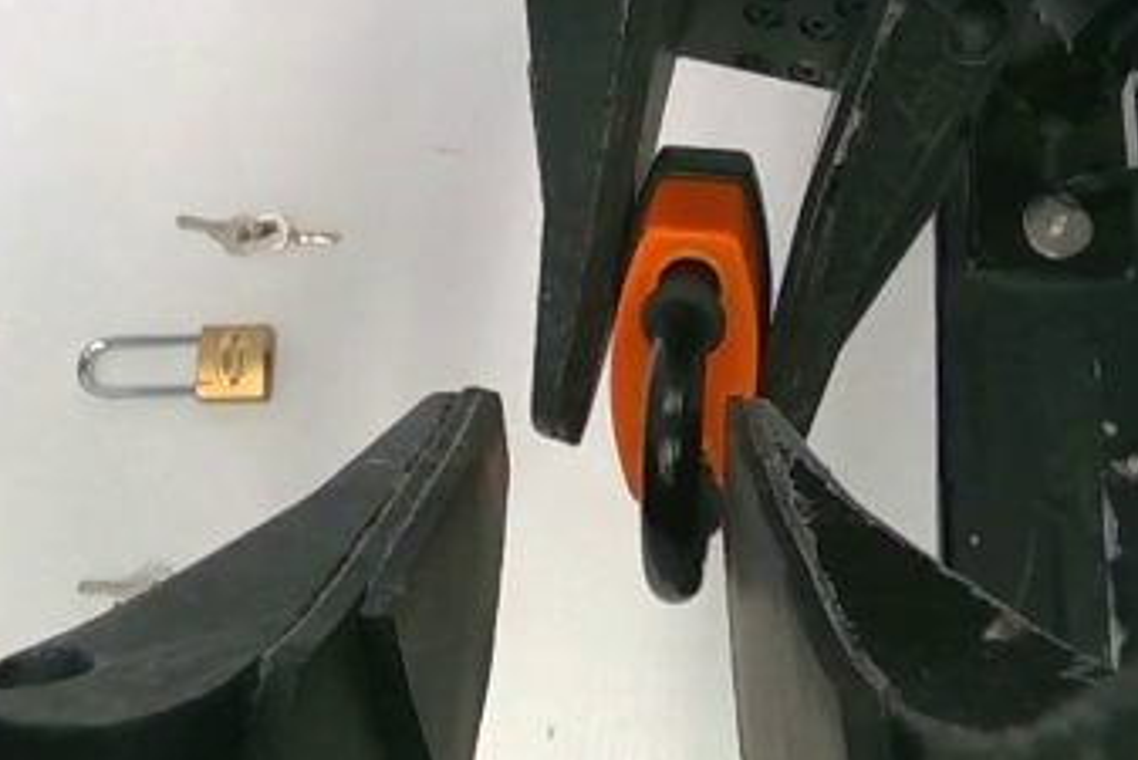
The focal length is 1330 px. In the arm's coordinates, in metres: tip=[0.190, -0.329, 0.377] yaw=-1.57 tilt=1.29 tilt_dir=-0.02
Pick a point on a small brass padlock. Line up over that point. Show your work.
Small brass padlock: at (234, 373)
Going straight down, the gripper lands at: (572, 698)
Gap right in the picture ≈ -0.136 m
Gap up in the picture ≈ 0.118 m
Picture right, in the arm's axes = (cos(yaw), sin(yaw)) = (cos(-1.57), sin(-1.57)) = (0.001, -1.000)
Picture up, in the arm's axes = (-sin(yaw), cos(yaw)) = (1.000, 0.001)
Move = gap right × picture right + gap up × picture up = -0.136 × (0.001, -1.000) + 0.118 × (1.000, 0.001) = (0.118, 0.136) m
Goal = tip + move = (0.190, -0.329) + (0.118, 0.136) = (0.308, -0.193) m
Length of the move = √(0.118² + 0.136²) = 0.180 m
Lined up to begin with (within 0.02 m)? 0.180 ≥ 0.02, so no
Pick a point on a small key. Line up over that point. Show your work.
Small key: at (271, 231)
Going straight down, the gripper lands at: (572, 698)
Gap right in the picture ≈ -0.131 m
Gap up in the picture ≈ 0.182 m
Picture right, in the arm's axes = (cos(yaw), sin(yaw)) = (cos(-1.57), sin(-1.57)) = (0.001, -1.000)
Picture up, in the arm's axes = (-sin(yaw), cos(yaw)) = (1.000, 0.001)
Move = gap right × picture right + gap up × picture up = -0.131 × (0.001, -1.000) + 0.182 × (1.000, 0.001) = (0.182, 0.131) m
Goal = tip + move = (0.190, -0.329) + (0.182, 0.131) = (0.372, -0.198) m
Length of the move = √(0.182² + 0.131²) = 0.224 m
Lined up to begin with (within 0.02 m)? 0.224 ≥ 0.02, so no
